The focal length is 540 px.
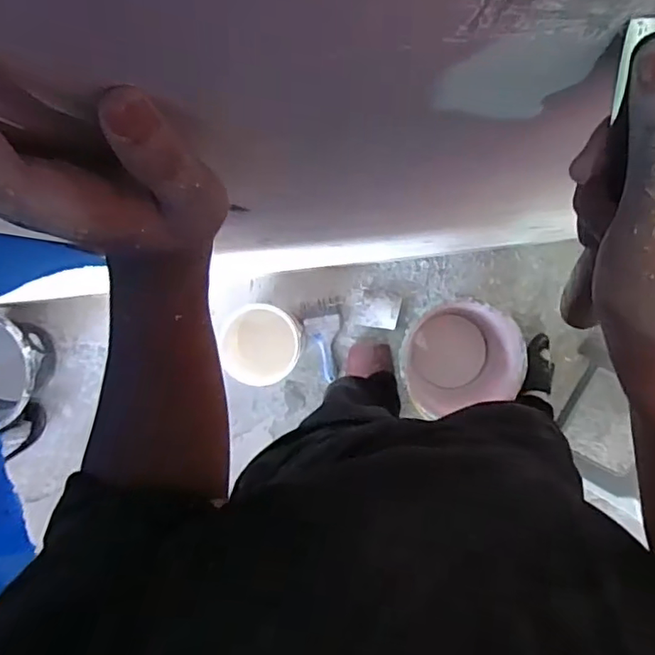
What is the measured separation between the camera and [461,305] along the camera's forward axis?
1215mm

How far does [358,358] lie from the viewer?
140.7 cm

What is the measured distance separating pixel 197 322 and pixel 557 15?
0.247 metres

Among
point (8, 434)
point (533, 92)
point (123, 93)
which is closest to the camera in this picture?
point (123, 93)

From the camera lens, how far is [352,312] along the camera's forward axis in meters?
1.406

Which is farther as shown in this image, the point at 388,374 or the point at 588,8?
the point at 388,374

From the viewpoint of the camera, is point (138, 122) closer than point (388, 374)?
Yes

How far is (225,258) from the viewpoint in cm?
132.8

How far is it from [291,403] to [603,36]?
4.214 feet

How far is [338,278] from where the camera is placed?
1391 millimetres

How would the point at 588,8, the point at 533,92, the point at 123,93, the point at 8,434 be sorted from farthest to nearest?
the point at 8,434 → the point at 533,92 → the point at 123,93 → the point at 588,8

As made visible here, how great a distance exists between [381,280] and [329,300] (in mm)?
142

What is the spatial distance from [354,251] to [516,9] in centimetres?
138.2

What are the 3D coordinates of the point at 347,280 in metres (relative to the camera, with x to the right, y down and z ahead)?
(0.055, -0.122, 1.395)

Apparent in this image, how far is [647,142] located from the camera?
0.568 feet

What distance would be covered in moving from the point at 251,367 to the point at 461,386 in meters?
0.531

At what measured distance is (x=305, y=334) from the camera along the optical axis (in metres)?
1.409

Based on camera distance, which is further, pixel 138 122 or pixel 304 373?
pixel 304 373

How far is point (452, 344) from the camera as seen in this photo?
1.364 meters

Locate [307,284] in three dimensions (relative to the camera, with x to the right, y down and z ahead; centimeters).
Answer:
(-4.9, -11.3, 139.5)

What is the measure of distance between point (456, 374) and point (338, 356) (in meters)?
0.305

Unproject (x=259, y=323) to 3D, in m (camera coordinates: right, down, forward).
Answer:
(-0.171, -0.013, 1.421)

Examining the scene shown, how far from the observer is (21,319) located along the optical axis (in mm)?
1356
